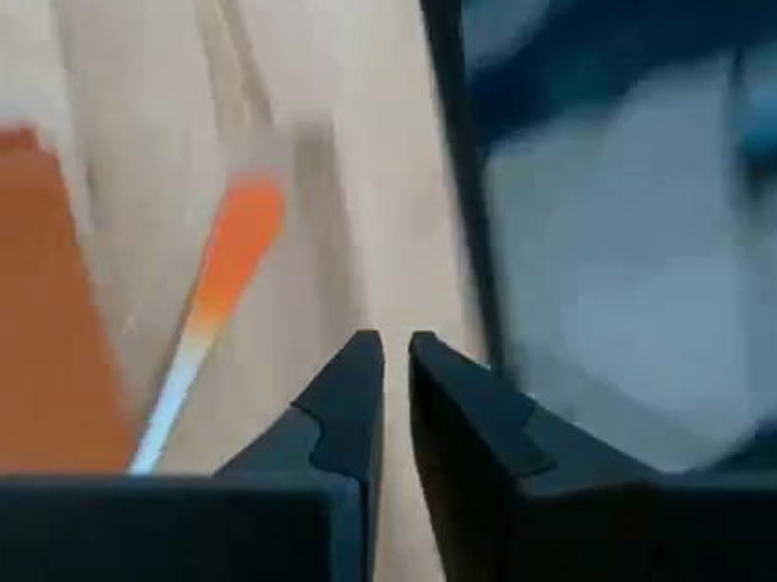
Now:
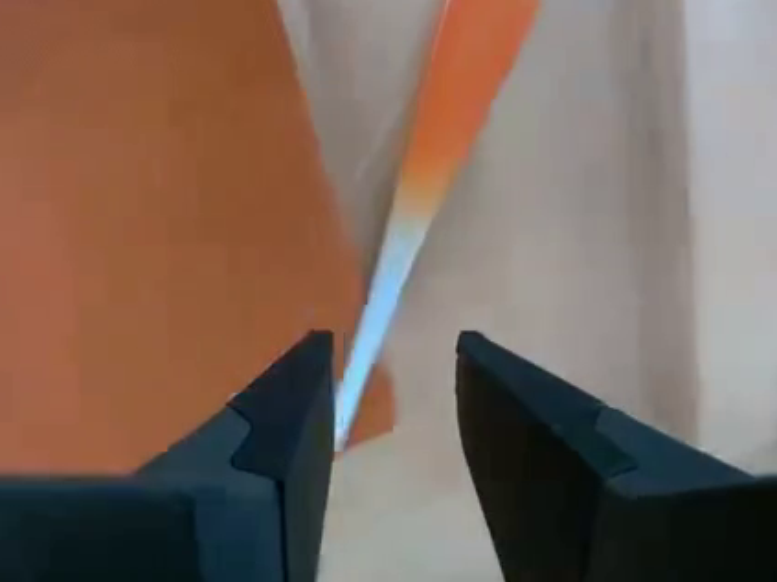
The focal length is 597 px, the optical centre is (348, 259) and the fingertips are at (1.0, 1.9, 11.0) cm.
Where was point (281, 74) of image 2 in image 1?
[71, 262]
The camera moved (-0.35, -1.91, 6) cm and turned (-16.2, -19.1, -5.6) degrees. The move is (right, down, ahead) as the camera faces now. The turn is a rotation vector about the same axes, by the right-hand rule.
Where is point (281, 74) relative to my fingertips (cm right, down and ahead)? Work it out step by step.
Same point in image 1: (71, 262)
Lens distortion: small, but there's too little parallax to triangulate reliably
Depth by eye ≈ 12.5 cm
Right of the camera = (x − centre x) × depth ÷ focal length = (281 − 348) × 12.5 ÷ 597 = -1.4 cm
Down from the camera = (y − centre y) × depth ÷ focal length = (74 − 259) × 12.5 ÷ 597 = -3.9 cm
Offset = (right, down, depth) − fingertips = (-1.4, -3.9, 12.5) − (1.0, 1.9, 11.0) = (-2.4, -5.8, 1.5) cm
Between the fingers? no
